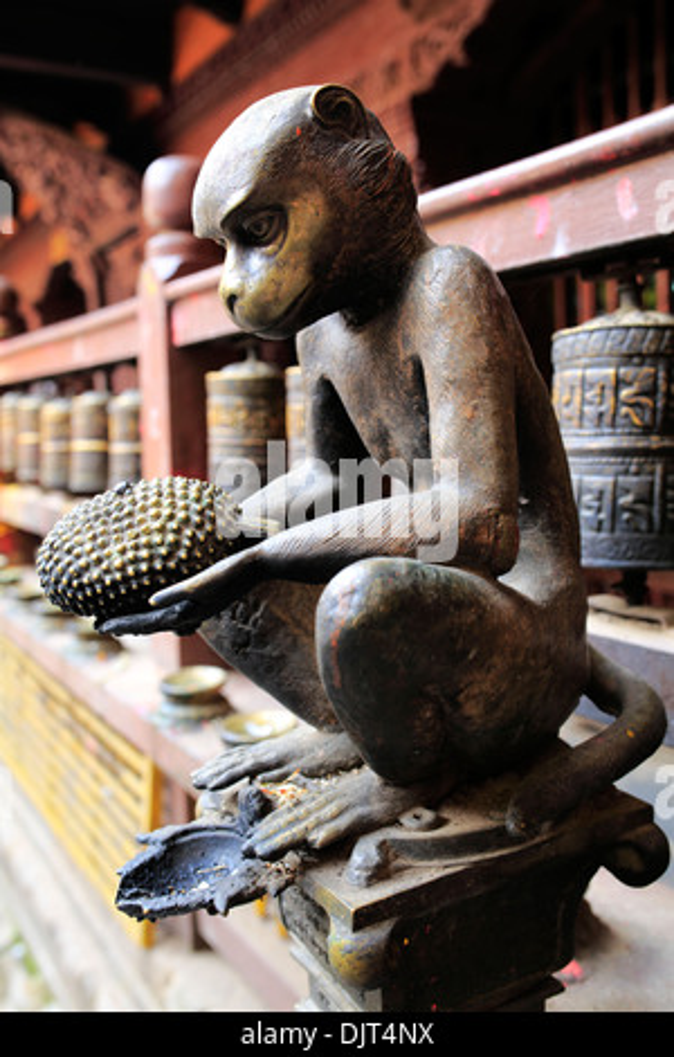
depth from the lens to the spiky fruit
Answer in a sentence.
Seen from the camera, the spiky fruit lies at a depth of 757 mm.
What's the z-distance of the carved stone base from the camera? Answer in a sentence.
Along the camera's viewing axis, the carved stone base is 761 mm out.
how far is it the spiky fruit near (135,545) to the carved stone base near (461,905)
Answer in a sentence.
The vector from the spiky fruit near (135,545) to the carved stone base near (461,905) has a length of 305 mm.
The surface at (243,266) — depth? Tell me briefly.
The surface at (243,266) is at a depth of 774 mm.
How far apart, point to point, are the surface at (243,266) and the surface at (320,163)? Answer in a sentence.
The surface at (243,266) and the surface at (320,163) sit about 80 mm from each other.
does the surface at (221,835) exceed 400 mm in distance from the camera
Yep.
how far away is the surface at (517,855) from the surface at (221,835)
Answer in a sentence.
Going straight from the surface at (221,835) to the surface at (517,855) covers 197 mm.
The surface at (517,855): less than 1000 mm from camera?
Yep.
